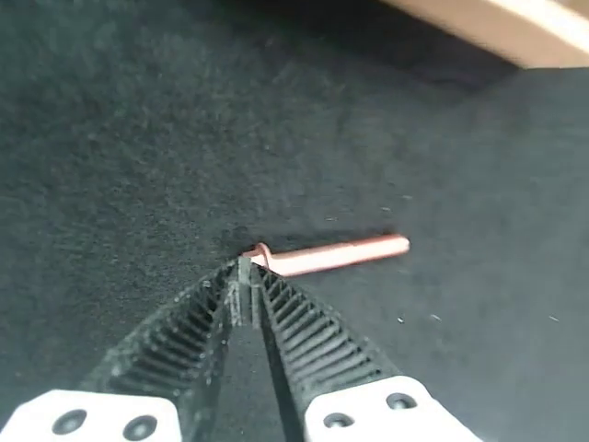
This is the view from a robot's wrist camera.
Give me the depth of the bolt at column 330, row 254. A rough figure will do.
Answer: 16 centimetres from the camera.
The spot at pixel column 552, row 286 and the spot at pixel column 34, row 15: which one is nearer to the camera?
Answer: The nearer one is the spot at pixel column 34, row 15.
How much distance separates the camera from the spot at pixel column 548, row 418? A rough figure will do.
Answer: Depth: 22 centimetres.
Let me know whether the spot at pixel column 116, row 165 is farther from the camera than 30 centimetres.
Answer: no
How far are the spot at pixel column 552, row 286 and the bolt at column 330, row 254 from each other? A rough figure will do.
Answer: It comes to 12 centimetres.
